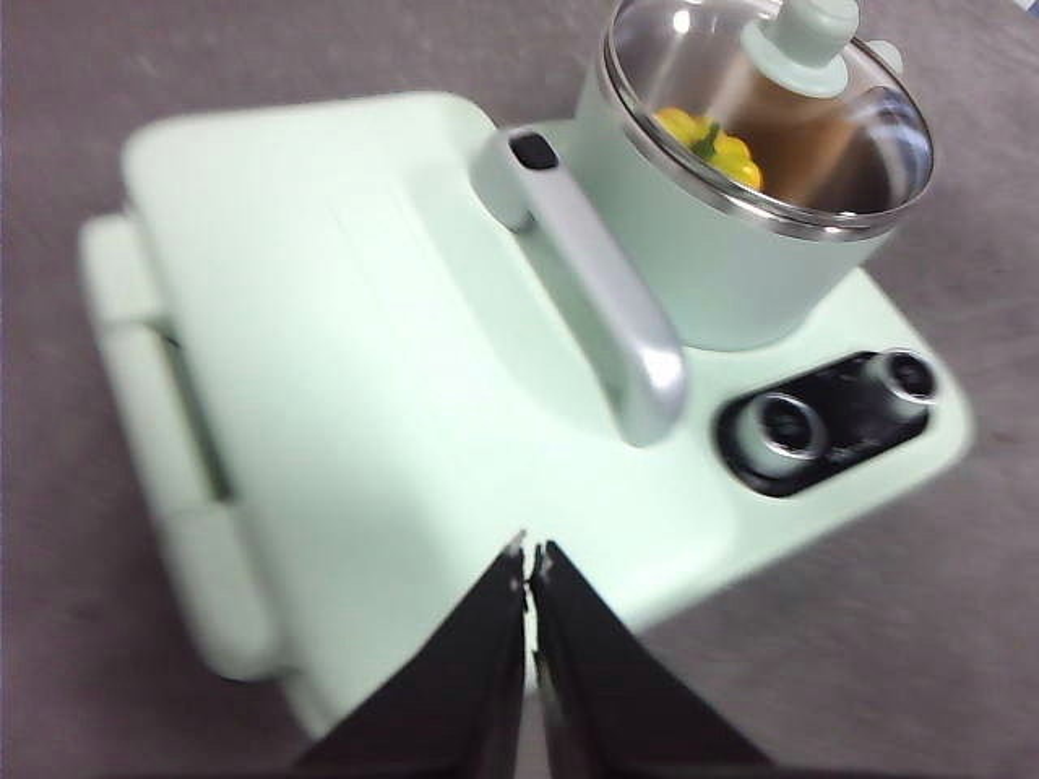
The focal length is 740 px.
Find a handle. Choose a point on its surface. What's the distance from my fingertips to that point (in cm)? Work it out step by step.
Where the fingertips would meet: at (537, 567), depth ≈ 12.3 cm
Handle: at (525, 185), depth ≈ 28.9 cm
Ahead = object depth − fingertip depth = 28.9 − 12.3 = 16.6 cm
Right of the fingertips ≈ -0.4 cm
Down from the fingertips ≈ -11.0 cm
Total distance = √(ahead² + right² + down²) = √(16.6² + (-0.4)² + (-11.0)²) = 19.9 cm
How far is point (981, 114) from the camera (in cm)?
66.4
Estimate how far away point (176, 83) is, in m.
0.440
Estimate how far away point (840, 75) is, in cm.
31.0
